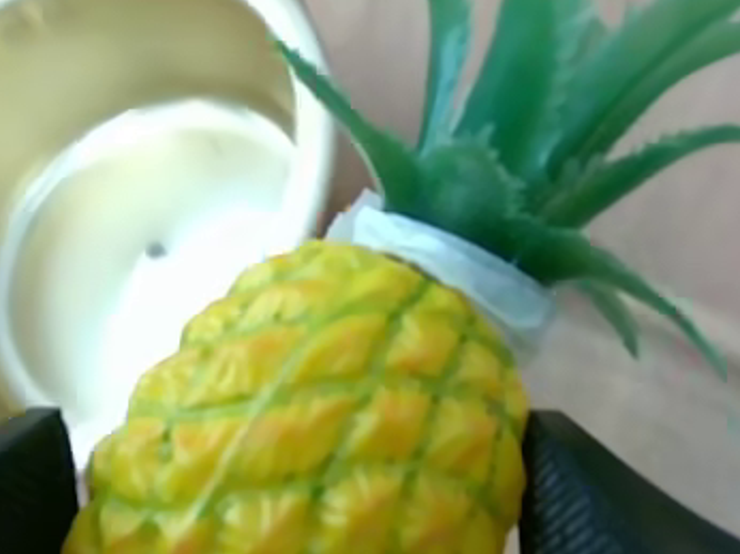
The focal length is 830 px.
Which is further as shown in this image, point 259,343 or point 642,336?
point 642,336

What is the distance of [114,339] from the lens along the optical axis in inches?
10.67

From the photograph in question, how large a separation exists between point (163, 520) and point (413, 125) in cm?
20.4

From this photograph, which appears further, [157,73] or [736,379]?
[157,73]

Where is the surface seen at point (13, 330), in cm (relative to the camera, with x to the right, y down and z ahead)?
(-11.8, 1.7, 27.8)

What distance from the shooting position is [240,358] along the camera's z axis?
0.314 ft

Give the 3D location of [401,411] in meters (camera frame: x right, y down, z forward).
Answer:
(0.003, 0.015, 0.093)

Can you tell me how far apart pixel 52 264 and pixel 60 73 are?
0.07 metres

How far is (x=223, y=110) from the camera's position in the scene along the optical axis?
0.955 feet

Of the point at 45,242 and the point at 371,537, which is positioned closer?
the point at 371,537

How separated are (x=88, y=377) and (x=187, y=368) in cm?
18.4

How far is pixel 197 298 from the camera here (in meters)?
0.27

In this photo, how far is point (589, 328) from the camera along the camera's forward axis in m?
0.23

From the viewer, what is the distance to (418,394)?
95 millimetres

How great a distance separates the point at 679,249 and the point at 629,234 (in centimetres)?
1.4

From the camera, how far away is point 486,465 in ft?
0.32

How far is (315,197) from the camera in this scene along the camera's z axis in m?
0.19
